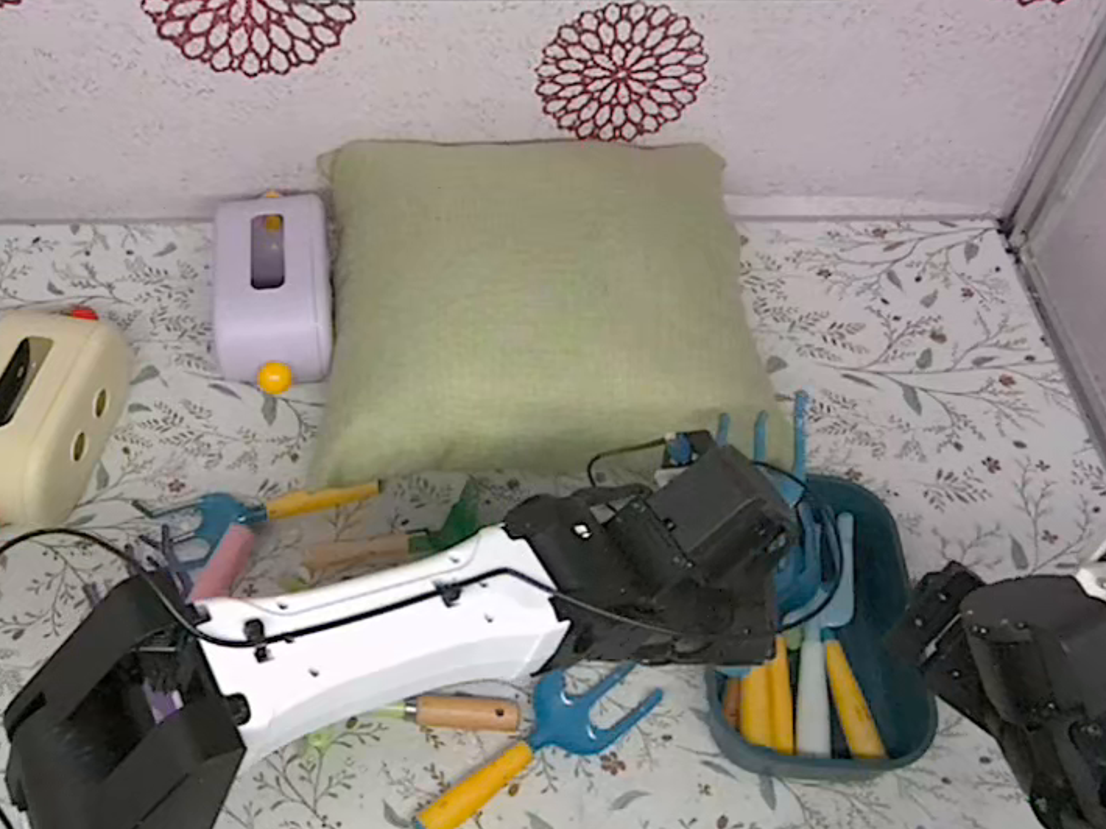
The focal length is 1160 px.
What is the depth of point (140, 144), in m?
1.202
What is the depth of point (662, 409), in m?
0.970
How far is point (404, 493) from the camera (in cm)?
103.3
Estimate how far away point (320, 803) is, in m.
0.859
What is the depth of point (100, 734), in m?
0.497
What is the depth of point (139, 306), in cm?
117.8
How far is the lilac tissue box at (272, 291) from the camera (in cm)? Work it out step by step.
True span ≈ 10.8 cm
Edges: (214, 291), (331, 291)
Apparent span = 331 - 214 = 117 px
Depth = focal length · true span / apparent span = 1160 · 10.8 / 117 = 107.1 cm
